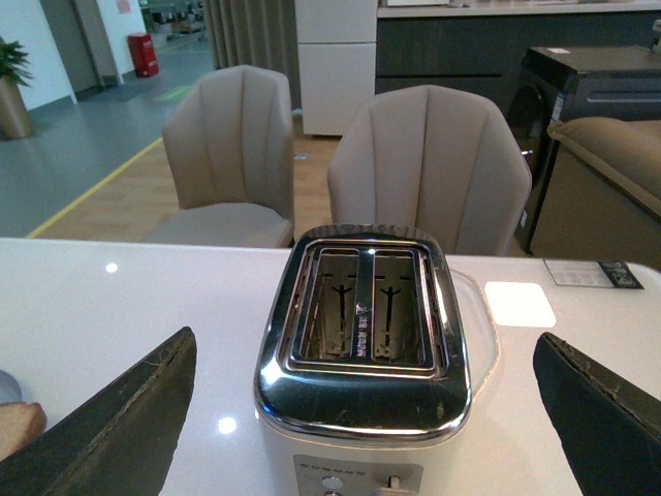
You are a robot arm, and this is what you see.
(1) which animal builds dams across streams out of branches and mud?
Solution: Beavers build dams out of branches and mud.
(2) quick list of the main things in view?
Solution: toaster, white table, two chairs, gripper fingers, plant, curtain
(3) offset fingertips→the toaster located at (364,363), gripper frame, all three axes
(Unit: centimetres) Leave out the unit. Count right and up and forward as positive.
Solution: (+1.5, -14.0, +13.4)
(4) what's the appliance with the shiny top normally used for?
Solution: It's a toaster, used for browning slices of bread.
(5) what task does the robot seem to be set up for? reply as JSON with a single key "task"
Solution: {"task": "making toast"}
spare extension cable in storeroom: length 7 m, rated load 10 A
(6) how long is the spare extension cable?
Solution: The spare extension cable is 7 m long.
